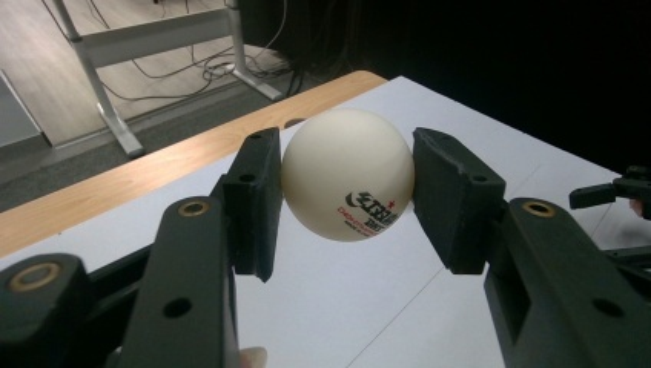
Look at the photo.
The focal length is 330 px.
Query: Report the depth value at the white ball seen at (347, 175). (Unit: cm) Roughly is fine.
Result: 10 cm
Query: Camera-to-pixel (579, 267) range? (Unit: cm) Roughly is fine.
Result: 6 cm
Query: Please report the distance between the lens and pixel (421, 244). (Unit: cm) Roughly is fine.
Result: 37 cm
